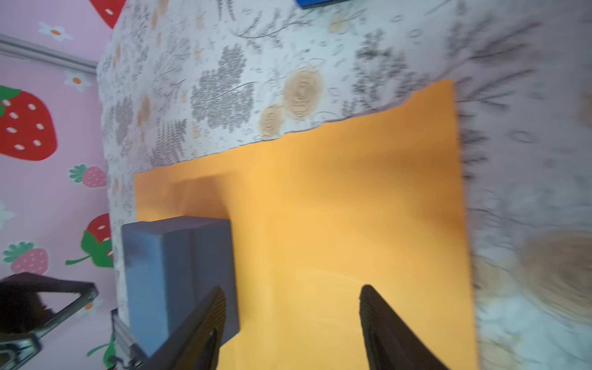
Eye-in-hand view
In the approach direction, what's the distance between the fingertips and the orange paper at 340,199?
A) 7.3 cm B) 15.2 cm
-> A
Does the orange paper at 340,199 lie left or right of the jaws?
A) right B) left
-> A
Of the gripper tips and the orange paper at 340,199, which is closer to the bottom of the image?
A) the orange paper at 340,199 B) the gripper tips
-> B
